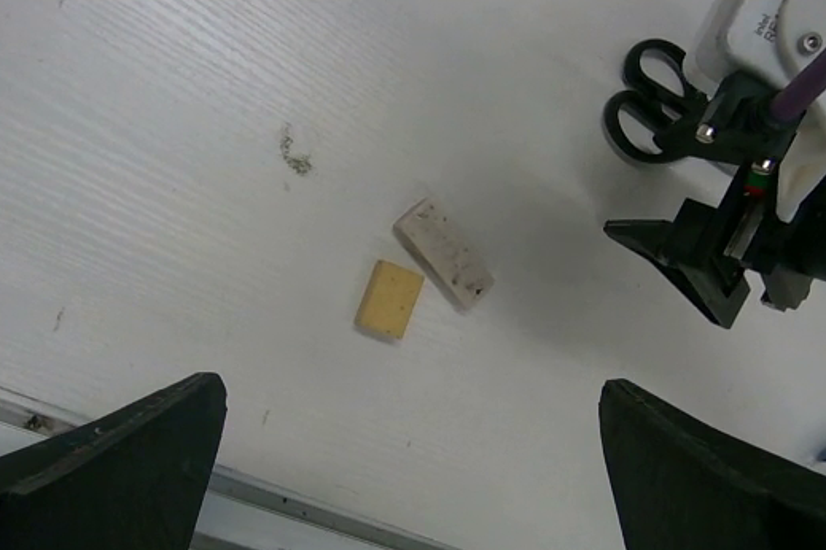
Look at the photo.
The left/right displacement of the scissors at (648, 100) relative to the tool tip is 12.1 cm right.
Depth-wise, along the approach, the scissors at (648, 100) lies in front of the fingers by 21.9 cm.
